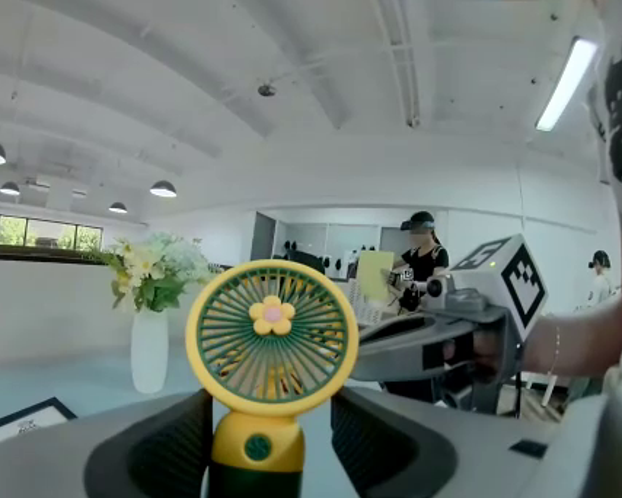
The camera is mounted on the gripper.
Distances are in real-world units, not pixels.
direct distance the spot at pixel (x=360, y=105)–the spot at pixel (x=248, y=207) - 265 centimetres.
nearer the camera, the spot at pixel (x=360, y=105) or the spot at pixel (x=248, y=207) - The spot at pixel (x=360, y=105).
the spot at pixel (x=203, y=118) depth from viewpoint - 342 centimetres.
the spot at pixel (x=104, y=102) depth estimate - 234 centimetres.
